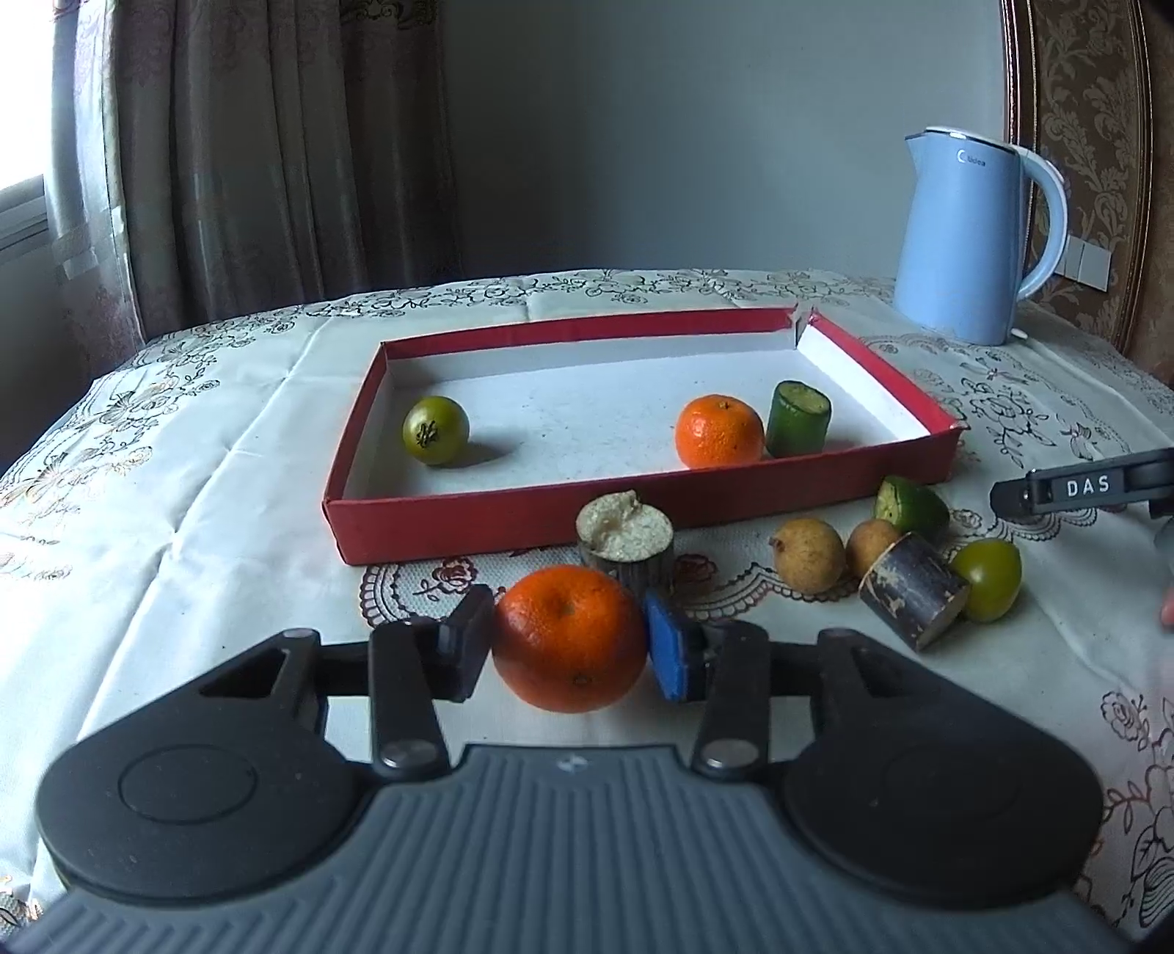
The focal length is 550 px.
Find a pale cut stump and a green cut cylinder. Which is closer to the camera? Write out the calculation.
Pale cut stump: pixel (624, 539), depth ~ 18.9 cm
Green cut cylinder: pixel (797, 419), depth ~ 26.1 cm
Depths: 18.9 < 26.1
Closer: pale cut stump
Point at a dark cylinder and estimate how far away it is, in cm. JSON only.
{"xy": [915, 589], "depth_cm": 16.1}
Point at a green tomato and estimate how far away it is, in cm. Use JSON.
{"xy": [986, 580], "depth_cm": 16.4}
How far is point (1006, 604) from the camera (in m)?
0.16
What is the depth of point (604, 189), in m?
1.08
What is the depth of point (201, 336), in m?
0.51
